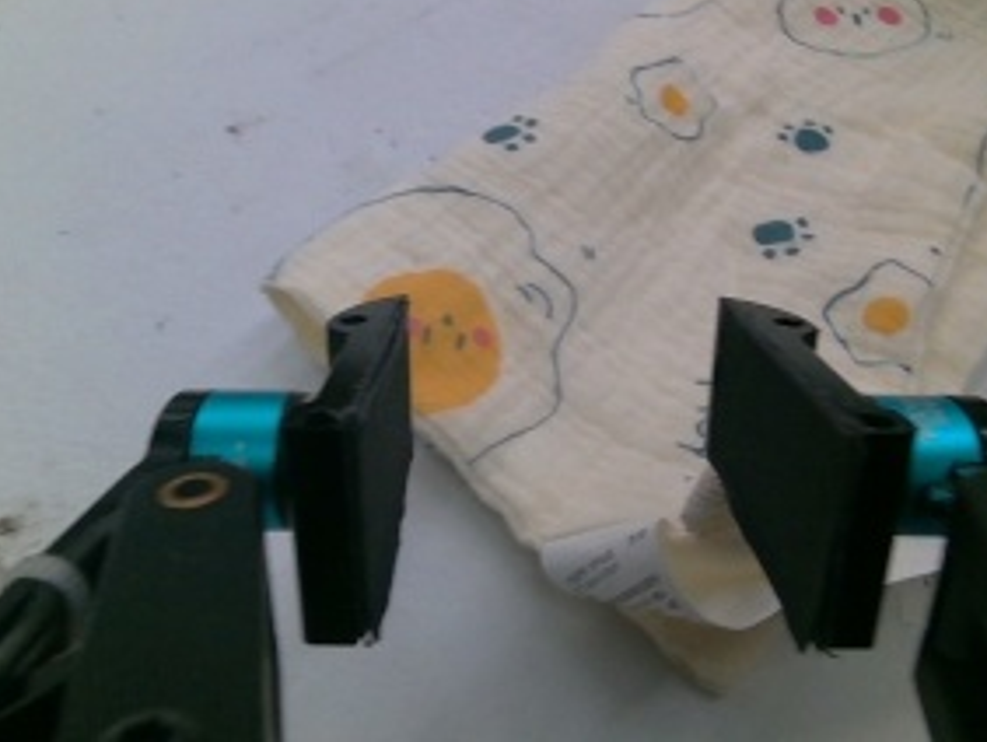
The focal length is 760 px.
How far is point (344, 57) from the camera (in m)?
0.290
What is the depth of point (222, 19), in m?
0.318
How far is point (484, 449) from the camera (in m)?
0.169
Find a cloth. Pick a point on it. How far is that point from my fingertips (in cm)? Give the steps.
Where the fingertips would meet: pixel (555, 372), depth ≈ 11.4 cm
Cloth: pixel (827, 145), depth ≈ 23.6 cm
Forward = object depth − fingertip depth = 23.6 − 11.4 = 12.2 cm
Right of the fingertips ≈ 9.5 cm
Down from the fingertips ≈ -6.3 cm
Distance = √(forward² + right² + down²) = √(12.2² + 9.5² + (-6.3)²) = 16.7 cm
